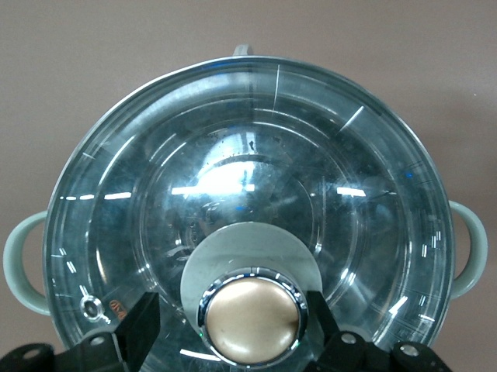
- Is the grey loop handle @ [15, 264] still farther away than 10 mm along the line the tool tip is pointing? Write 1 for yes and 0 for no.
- 1
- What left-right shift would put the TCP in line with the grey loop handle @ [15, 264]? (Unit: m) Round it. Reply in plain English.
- The lateral shift required before the jaws line up with the grey loop handle @ [15, 264] is 0.14 m left.
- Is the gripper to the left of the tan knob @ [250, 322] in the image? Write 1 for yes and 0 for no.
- 1
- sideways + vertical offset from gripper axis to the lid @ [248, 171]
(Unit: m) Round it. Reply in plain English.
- To line the gripper up with the lid @ [248, 171] in its own frame, it should move 0.01 m right and 0.07 m up.
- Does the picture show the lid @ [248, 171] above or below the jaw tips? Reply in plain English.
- The lid @ [248, 171] appears above the jaw tips in the picture.
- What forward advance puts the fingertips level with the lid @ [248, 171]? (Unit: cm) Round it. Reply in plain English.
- To be level with the lid @ [248, 171], the gripper must still advance 3 cm.
